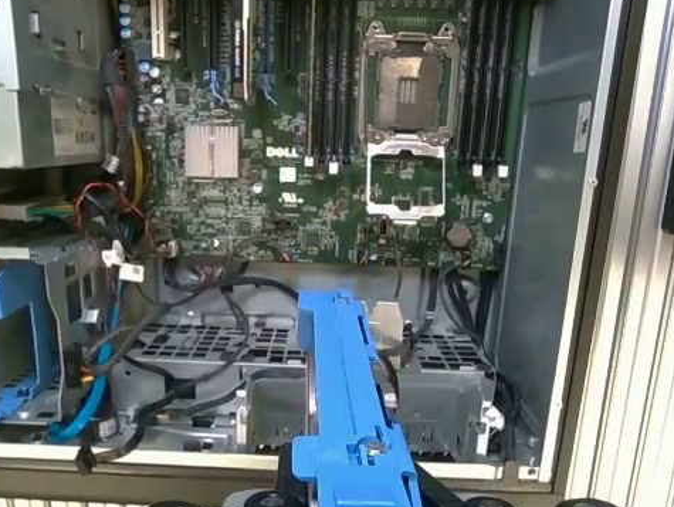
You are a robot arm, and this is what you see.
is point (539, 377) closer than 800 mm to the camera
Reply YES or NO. YES
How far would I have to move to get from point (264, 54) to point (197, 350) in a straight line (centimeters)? Around 24.4 cm.
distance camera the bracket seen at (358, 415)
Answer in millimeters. Approximately 141 mm.
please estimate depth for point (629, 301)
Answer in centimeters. 53.3 cm or so.
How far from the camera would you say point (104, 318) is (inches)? Its depth is about 16.9 in.
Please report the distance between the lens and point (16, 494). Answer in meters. The camera is 0.368 m from point (16, 494).
